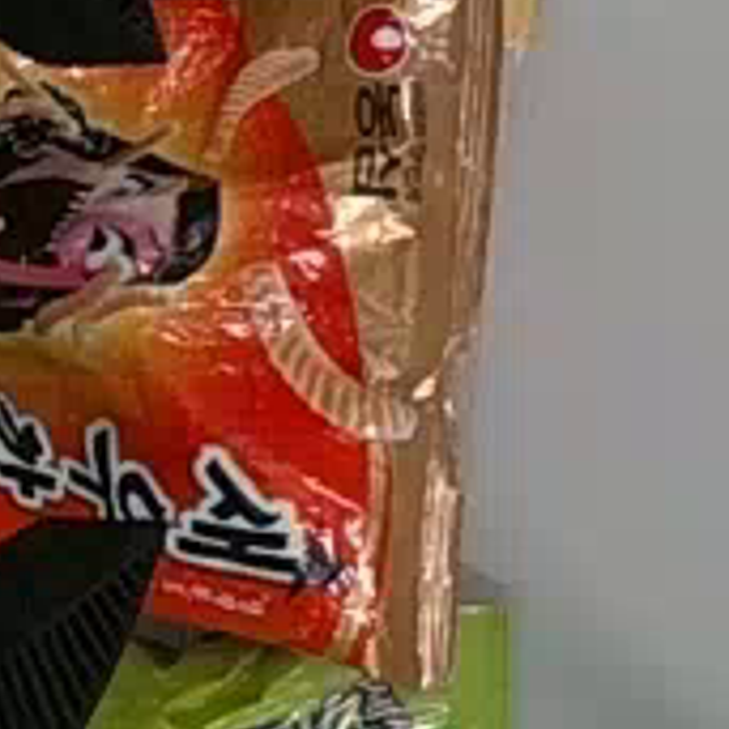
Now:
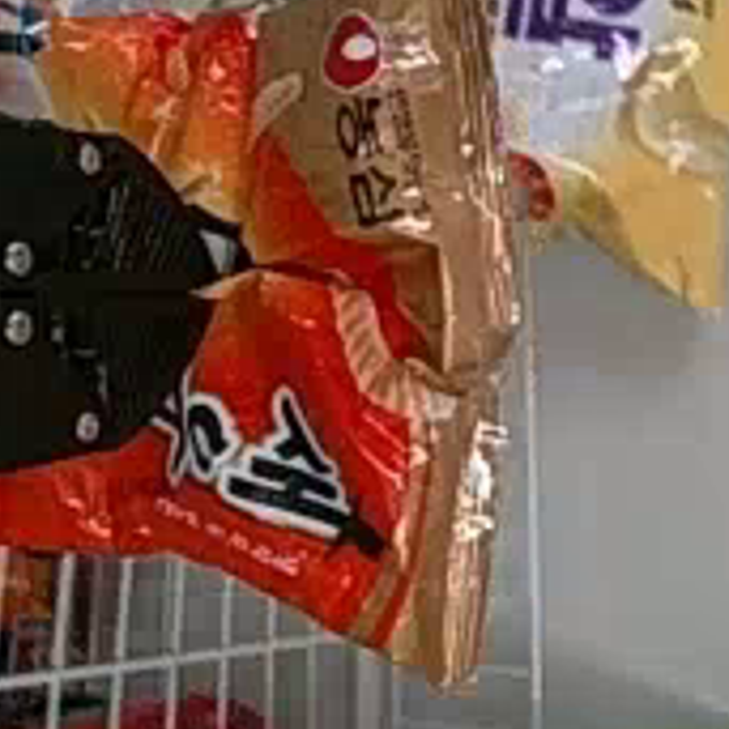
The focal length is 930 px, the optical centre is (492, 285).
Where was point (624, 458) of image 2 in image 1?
hidden
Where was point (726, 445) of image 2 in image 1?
[495, 250]
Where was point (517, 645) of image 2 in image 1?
hidden
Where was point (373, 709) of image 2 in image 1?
out of view
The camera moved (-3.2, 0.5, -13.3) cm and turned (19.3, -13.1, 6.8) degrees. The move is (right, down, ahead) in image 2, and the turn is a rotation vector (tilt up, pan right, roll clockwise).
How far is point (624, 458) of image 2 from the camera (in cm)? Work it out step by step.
Match in image 1: hidden, so can't triangulate
Estimated depth ≈ 38.3 cm
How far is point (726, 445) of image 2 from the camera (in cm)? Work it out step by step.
Match in image 1: (495, 250)
Lens distortion: small
Corrected for the turn = (495, 250) rotated by (-19.3, 13.1, -6.8) degrees = (734, 563)
Parallax in y = 563 - 445 = 118 px
Pixels from centre = 563 - 285 = 278 px
Depth = (focal length · move down - pixels from centre · move ahead) / parallax = (930 · 0.5 - 278 · (-13.3)) / 118 = (465 - (-3697.4)) / 118 = 4162.4 / 118 = 35.3 cm
